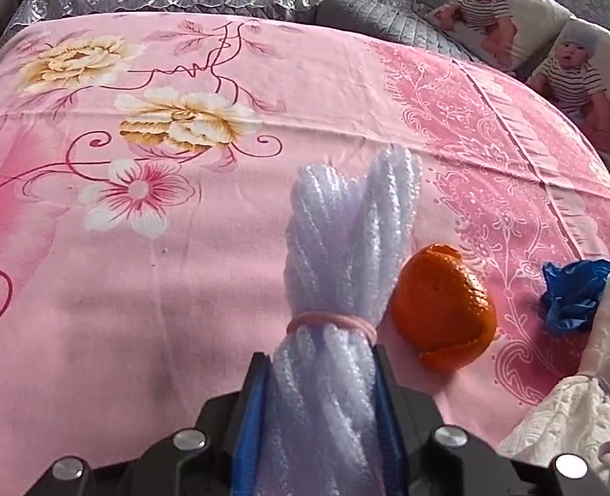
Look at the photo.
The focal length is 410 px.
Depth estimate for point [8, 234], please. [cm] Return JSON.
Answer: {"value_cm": 17.3}
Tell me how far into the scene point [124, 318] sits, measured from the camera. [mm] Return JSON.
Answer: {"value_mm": 165}
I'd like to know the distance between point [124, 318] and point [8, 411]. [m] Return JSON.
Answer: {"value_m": 0.069}
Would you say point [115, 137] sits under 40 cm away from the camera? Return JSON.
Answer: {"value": true}
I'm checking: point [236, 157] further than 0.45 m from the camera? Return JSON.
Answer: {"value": false}
